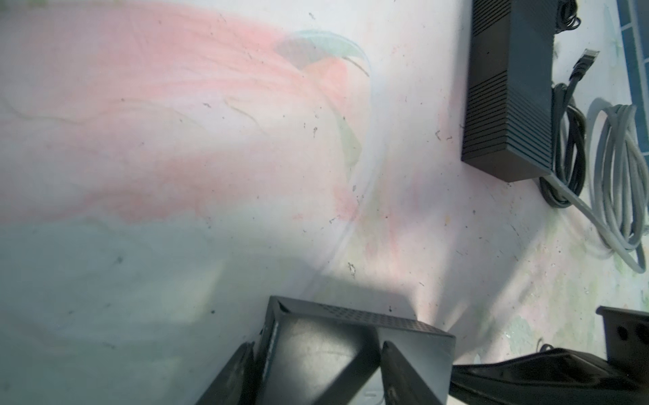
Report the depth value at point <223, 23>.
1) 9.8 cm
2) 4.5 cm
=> 1) 9.8 cm
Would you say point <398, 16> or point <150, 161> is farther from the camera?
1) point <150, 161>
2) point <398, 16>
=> 2) point <398, 16>
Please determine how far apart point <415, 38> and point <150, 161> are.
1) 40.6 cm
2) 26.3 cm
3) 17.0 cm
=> 3) 17.0 cm
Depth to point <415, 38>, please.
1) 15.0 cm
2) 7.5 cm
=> 1) 15.0 cm
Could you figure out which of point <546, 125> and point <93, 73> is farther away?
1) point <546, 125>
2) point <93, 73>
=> 1) point <546, 125>
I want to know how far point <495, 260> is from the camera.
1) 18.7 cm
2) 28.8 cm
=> 1) 18.7 cm
